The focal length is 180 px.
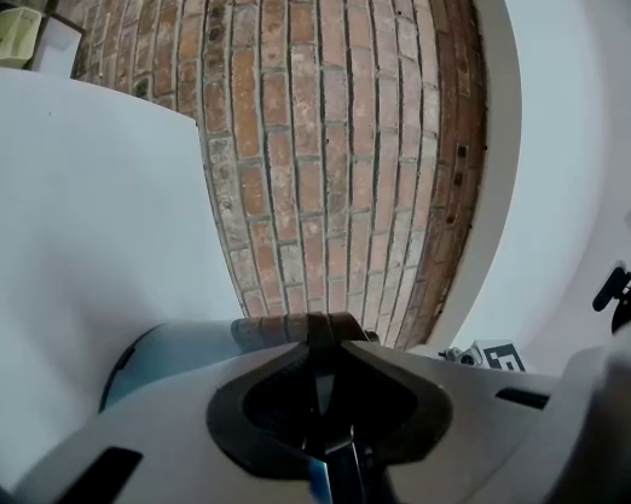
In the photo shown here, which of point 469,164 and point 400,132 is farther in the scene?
point 469,164

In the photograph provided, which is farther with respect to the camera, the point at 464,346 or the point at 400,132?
the point at 464,346

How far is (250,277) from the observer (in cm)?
44.3

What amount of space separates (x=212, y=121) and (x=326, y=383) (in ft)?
1.432

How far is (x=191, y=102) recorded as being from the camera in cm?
25.9

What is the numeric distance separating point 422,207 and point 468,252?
8.40 inches

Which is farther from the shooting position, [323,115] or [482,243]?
[482,243]

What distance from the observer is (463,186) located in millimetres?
405

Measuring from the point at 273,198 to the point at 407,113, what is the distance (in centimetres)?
35.4

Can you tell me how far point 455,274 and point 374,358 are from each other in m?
0.645

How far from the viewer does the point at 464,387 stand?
0.043 meters

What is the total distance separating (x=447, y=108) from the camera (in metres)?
0.312

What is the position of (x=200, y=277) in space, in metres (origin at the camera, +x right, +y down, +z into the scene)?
(-0.204, 0.045, 0.293)

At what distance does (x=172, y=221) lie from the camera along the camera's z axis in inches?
8.88

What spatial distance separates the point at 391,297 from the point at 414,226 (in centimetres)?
23.6

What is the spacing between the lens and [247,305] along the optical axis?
1.575 feet

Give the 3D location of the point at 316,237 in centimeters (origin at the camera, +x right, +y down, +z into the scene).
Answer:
(0.1, -3.4, 42.1)

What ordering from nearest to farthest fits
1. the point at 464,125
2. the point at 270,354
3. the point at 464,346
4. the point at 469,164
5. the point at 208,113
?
1. the point at 270,354
2. the point at 208,113
3. the point at 464,125
4. the point at 469,164
5. the point at 464,346

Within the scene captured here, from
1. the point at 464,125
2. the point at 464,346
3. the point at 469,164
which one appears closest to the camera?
the point at 464,125

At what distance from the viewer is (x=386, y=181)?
15.06 inches

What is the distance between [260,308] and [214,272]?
0.190m

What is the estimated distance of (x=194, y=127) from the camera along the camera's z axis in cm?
27.0

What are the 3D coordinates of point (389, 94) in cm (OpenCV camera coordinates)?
(15.5, -33.6, 29.8)
